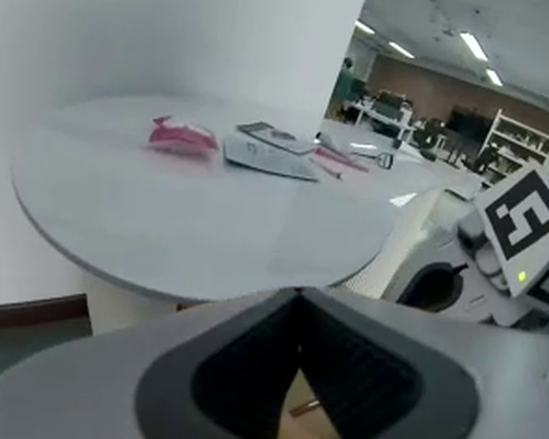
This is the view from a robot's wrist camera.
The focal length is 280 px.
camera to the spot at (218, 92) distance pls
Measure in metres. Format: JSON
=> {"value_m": 0.704}
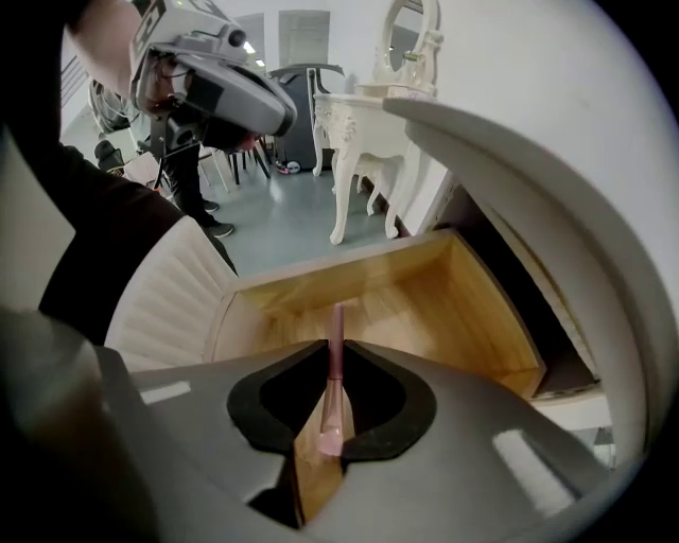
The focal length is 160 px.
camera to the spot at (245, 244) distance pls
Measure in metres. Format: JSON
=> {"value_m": 1.011}
